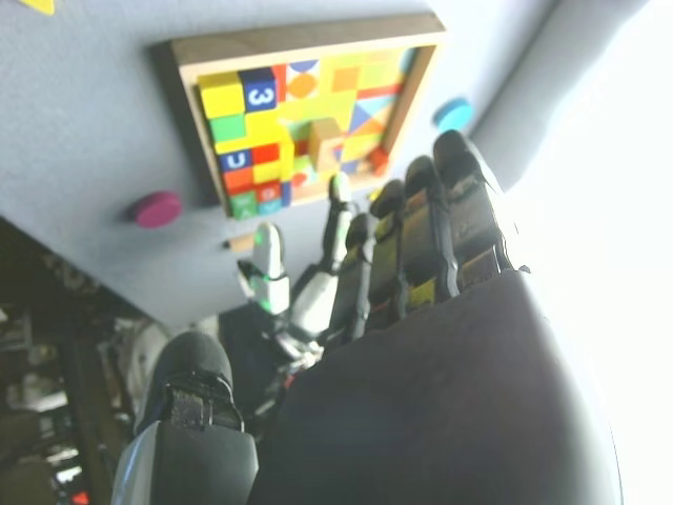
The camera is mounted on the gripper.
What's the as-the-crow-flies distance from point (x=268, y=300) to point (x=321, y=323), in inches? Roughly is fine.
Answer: Approximately 2 in.
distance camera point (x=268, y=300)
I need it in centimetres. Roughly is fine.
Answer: Looks like 33 cm.
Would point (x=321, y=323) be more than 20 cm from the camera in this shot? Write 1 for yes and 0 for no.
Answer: 1
